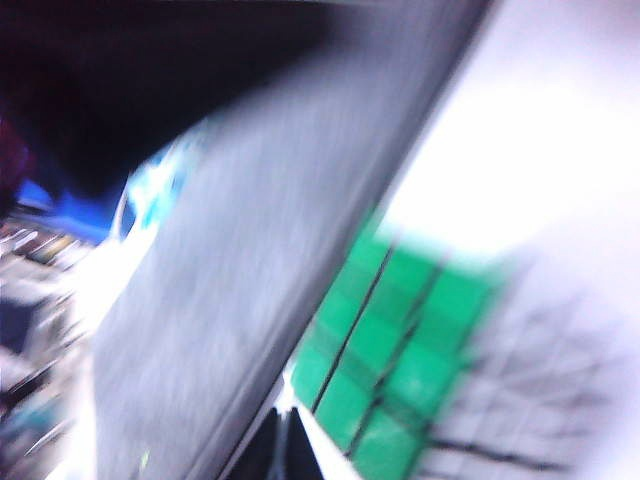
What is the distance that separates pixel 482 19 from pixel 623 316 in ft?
0.532

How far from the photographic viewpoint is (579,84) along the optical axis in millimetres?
173

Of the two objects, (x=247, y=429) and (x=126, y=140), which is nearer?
(x=126, y=140)

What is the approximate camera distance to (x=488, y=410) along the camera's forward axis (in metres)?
0.153

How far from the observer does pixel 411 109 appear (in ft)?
0.747

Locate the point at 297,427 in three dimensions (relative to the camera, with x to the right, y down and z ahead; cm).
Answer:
(-0.5, 3.6, 8.6)

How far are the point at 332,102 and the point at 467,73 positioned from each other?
0.283 ft

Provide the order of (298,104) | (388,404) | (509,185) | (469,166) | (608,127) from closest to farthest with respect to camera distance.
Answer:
(388,404) → (608,127) → (509,185) → (469,166) → (298,104)

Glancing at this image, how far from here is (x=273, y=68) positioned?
132 mm

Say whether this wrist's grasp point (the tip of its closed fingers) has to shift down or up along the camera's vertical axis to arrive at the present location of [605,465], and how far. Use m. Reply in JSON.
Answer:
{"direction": "down", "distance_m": 0.025}

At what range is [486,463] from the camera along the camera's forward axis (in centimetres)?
14.5

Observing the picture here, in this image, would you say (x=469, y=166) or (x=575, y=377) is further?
(x=469, y=166)

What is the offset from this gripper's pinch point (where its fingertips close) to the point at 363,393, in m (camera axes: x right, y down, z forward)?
(0.019, 0.005, 0.027)

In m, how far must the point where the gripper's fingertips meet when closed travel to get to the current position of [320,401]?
0.041

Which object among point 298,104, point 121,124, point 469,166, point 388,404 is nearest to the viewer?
point 388,404

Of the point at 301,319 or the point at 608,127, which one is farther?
the point at 301,319

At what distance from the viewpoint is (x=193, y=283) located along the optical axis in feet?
1.130

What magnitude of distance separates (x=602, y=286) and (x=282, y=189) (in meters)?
0.194

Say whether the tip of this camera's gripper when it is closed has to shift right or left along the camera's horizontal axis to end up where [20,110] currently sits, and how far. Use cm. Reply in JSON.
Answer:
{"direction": "left", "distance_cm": 6.6}

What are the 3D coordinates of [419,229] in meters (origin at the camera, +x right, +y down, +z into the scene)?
(0.044, -0.004, 0.212)

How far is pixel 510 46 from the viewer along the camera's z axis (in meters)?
0.209

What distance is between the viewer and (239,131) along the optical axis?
404mm

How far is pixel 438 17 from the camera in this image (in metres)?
0.226

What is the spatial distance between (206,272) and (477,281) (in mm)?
257

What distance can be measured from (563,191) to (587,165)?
0.45 inches

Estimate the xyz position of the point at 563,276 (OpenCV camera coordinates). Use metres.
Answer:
(0.079, 0.013, 0.152)

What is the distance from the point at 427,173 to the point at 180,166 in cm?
31.9
